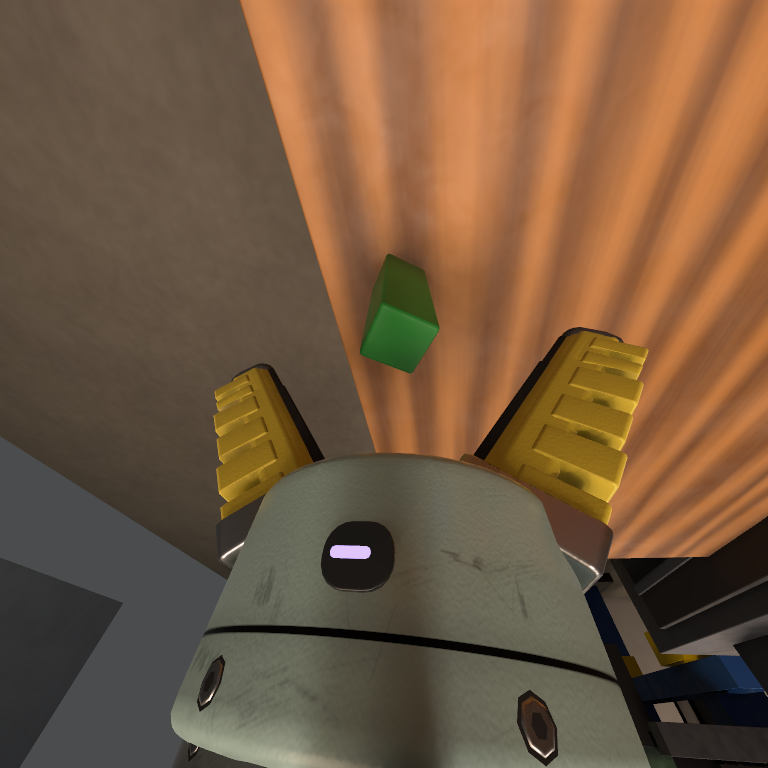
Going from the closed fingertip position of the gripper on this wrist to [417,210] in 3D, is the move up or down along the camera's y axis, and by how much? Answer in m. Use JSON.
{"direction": "up", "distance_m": 0.107}

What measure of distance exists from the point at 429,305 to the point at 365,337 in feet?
0.126

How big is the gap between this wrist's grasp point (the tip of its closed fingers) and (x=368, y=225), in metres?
0.119

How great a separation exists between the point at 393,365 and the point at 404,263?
8.6 centimetres

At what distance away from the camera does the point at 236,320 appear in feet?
3.888

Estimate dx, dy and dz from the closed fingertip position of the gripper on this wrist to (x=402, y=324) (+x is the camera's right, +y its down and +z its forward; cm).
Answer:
(-0.2, -2.4, 0.5)

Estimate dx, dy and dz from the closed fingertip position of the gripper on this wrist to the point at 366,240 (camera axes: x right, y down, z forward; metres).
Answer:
(-0.022, -0.094, 0.065)

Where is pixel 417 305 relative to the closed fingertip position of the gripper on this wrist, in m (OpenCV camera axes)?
(0.006, -0.035, 0.015)

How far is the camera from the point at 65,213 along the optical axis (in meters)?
0.952

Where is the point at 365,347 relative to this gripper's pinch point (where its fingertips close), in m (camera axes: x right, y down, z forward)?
(-0.019, -0.015, 0.014)

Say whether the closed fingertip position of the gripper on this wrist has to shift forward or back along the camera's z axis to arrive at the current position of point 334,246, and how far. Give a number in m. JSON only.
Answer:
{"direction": "forward", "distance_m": 0.068}

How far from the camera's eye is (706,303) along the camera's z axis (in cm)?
20.1

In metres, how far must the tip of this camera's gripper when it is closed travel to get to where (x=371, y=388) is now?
0.149

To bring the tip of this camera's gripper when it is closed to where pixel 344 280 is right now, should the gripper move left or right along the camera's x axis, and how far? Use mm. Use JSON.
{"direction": "left", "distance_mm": 39}

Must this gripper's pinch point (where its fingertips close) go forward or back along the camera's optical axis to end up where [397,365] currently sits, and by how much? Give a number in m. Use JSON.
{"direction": "forward", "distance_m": 0.019}

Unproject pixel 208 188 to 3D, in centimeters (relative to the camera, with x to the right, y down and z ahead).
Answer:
(-57.8, -64.4, 89.0)

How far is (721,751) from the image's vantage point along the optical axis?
1.212 meters

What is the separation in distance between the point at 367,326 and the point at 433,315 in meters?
0.034

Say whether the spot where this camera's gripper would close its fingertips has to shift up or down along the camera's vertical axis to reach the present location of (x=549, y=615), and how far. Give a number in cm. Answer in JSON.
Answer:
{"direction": "down", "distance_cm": 3.2}
